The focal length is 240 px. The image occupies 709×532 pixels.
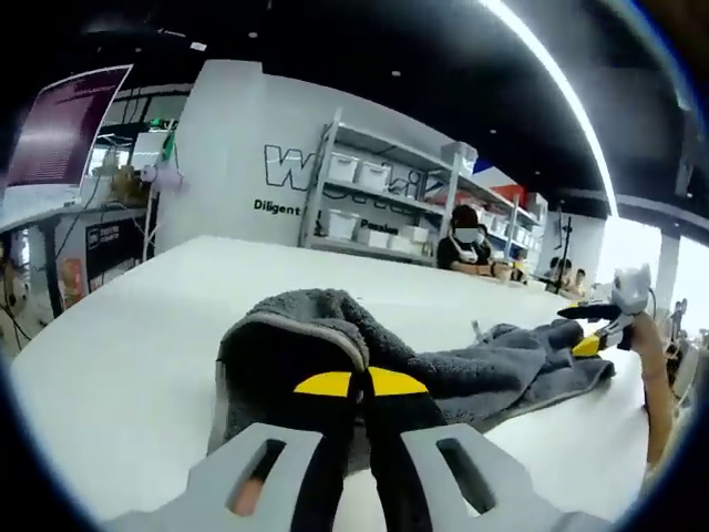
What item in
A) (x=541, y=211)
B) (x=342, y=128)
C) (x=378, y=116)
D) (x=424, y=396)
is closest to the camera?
(x=424, y=396)

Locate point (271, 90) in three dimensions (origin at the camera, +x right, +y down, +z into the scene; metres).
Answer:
(-1.002, -2.046, 2.041)

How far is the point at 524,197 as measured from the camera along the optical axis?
4.233 metres

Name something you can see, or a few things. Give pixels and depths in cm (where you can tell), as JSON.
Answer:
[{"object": "dark grey towel", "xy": [487, 360], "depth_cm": 18.9}, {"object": "pale hem", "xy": [299, 325]}, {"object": "white table", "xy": [133, 344]}, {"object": "seated person", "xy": [463, 246], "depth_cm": 169.5}]

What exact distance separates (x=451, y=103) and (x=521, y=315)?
113.91 inches

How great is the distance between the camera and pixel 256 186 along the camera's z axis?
7.629 ft

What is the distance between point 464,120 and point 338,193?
210.3 cm

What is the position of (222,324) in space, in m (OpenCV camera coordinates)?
(-0.169, 0.072, 0.252)

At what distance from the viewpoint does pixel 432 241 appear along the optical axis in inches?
107.76

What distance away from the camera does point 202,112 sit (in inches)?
68.11

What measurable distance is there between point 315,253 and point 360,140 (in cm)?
185.2

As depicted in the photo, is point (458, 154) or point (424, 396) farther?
point (458, 154)

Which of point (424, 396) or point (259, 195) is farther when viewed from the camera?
point (259, 195)

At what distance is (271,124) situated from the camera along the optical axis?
219.1cm

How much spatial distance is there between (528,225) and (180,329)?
5584 mm

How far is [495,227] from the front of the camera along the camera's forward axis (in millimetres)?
3100

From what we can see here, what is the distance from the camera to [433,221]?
325.8cm

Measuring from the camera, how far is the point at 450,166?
2.469m
